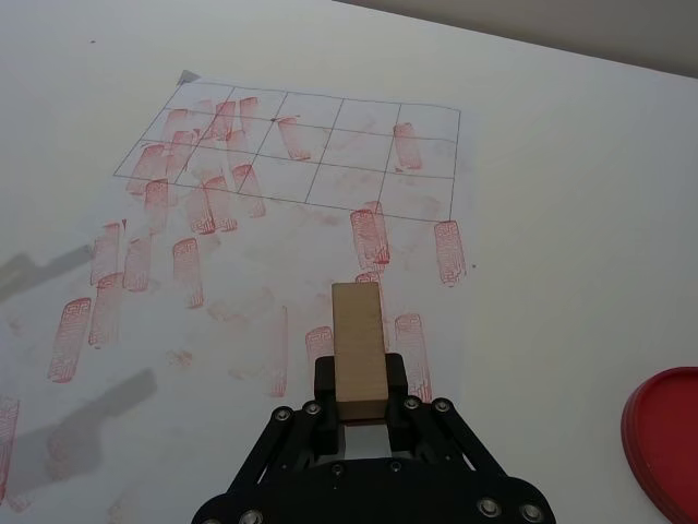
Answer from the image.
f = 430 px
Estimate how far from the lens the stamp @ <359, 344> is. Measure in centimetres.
About 16.2 cm.
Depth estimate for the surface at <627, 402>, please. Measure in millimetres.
About 157 mm.
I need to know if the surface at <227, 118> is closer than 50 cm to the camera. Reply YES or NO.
YES.
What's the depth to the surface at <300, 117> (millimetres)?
About 241 mm.
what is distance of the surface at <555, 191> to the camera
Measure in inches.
About 8.1 in.
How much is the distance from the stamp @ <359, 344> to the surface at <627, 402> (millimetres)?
About 101 mm.
